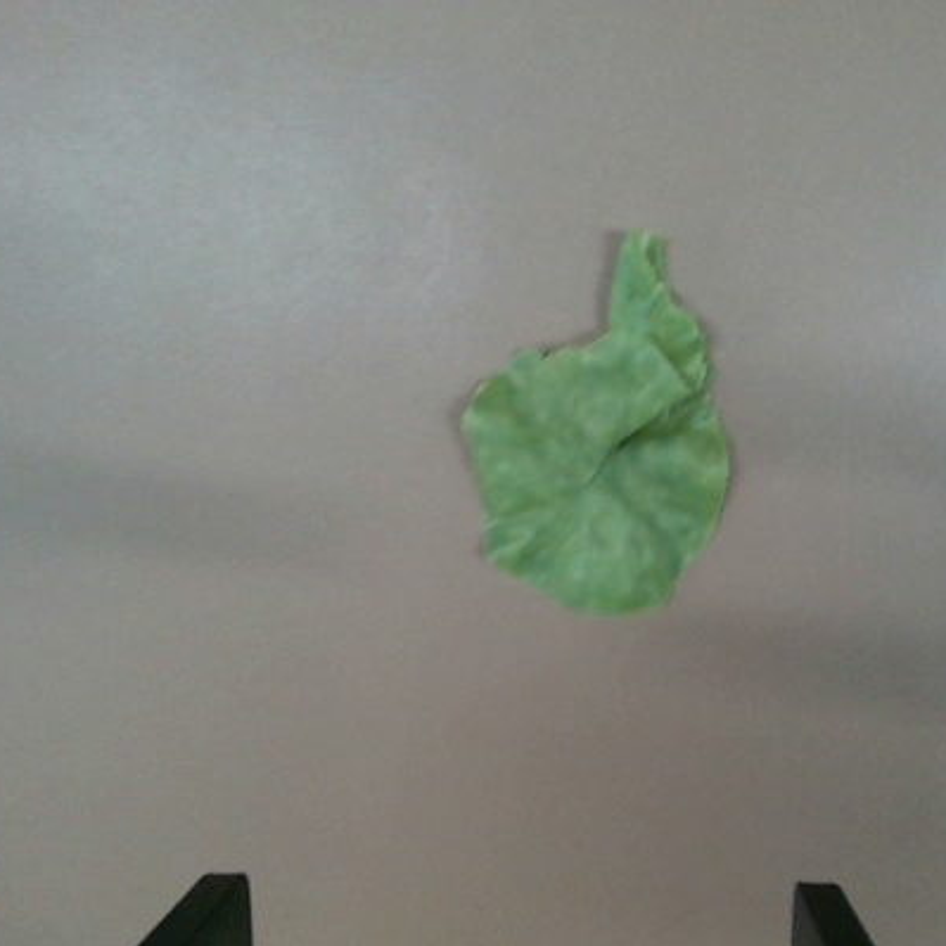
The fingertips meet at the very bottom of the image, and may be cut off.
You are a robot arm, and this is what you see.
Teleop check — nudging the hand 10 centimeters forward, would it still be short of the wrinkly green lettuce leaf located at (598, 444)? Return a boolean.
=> True
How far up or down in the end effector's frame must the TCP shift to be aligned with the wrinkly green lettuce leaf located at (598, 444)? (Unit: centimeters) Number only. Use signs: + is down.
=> -9.8
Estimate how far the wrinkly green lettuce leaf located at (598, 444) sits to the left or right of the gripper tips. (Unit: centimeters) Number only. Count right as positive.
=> +1.7
